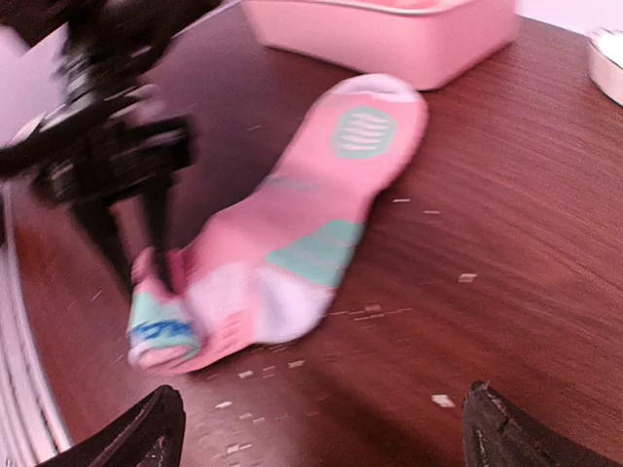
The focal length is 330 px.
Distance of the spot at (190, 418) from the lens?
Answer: The spot at (190, 418) sits about 15.4 cm away.
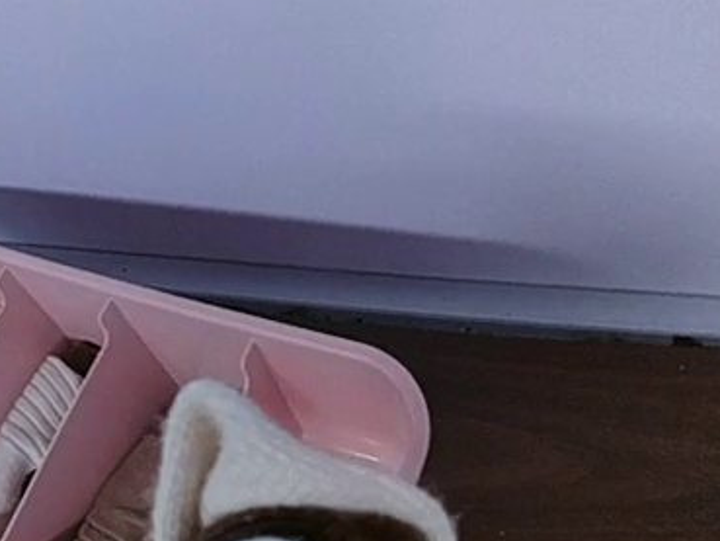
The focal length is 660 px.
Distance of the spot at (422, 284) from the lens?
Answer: The spot at (422, 284) sits about 30.3 cm away.
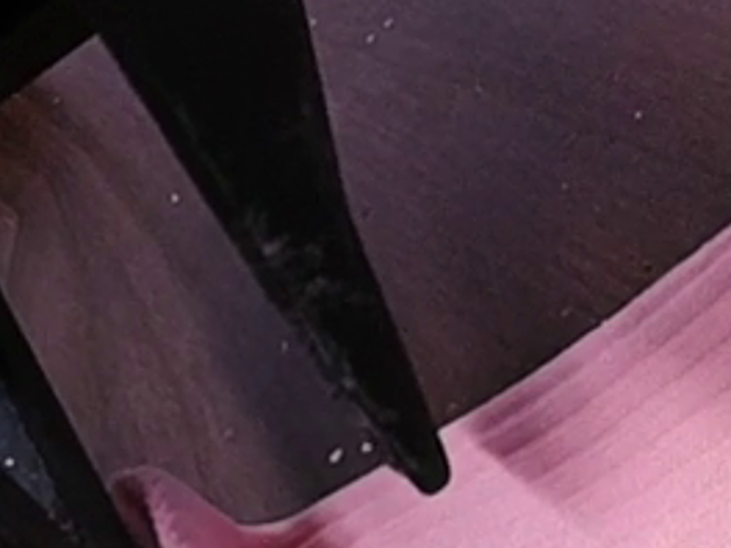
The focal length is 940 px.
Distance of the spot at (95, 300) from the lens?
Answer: The spot at (95, 300) sits about 21.2 cm away.
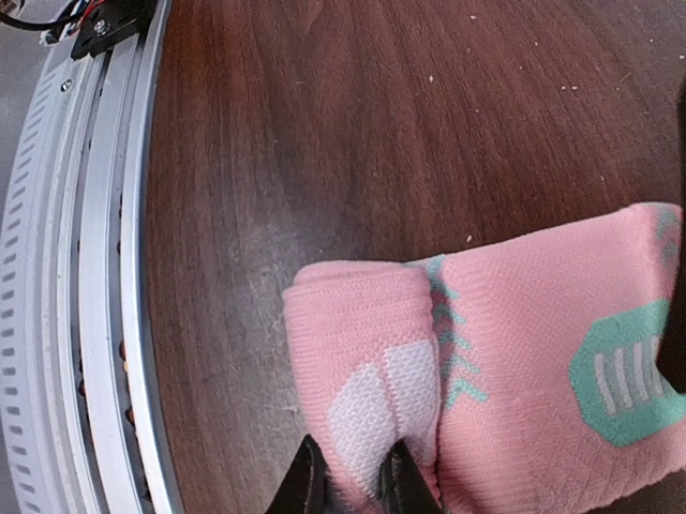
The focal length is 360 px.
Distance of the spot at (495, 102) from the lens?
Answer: The spot at (495, 102) sits about 12.5 cm away.
